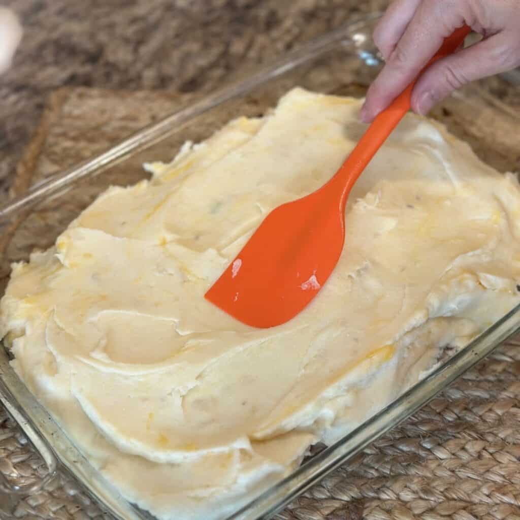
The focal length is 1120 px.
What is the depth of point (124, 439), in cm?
60.4
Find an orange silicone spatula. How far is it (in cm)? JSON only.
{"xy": [303, 234], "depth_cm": 67.5}
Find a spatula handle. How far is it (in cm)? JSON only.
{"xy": [389, 121], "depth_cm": 69.3}
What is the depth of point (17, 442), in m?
0.637
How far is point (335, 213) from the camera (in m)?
0.676
